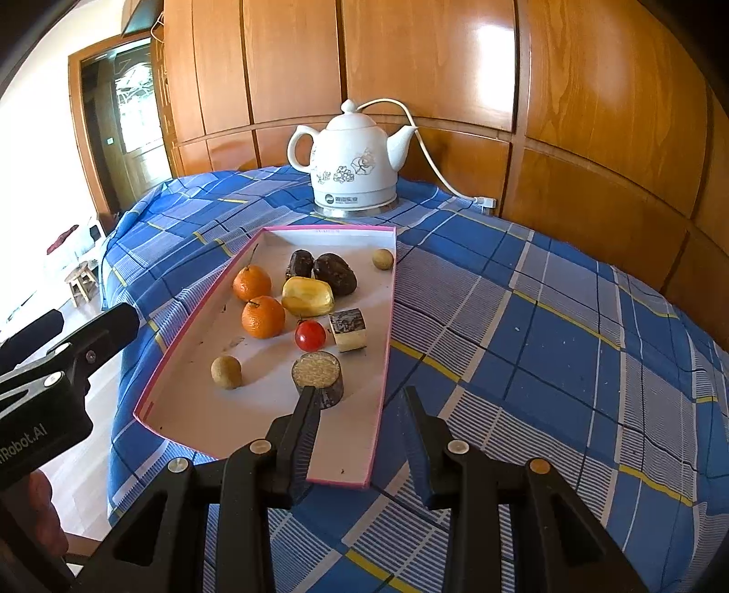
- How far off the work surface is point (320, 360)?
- 1.2 inches
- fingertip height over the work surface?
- 2.9 inches
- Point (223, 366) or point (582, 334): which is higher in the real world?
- point (223, 366)
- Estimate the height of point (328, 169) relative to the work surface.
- 3.1 inches
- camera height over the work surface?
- 7.5 inches
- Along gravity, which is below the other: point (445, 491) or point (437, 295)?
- point (437, 295)
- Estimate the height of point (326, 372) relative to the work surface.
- 1.2 inches
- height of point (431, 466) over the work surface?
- 4.4 inches
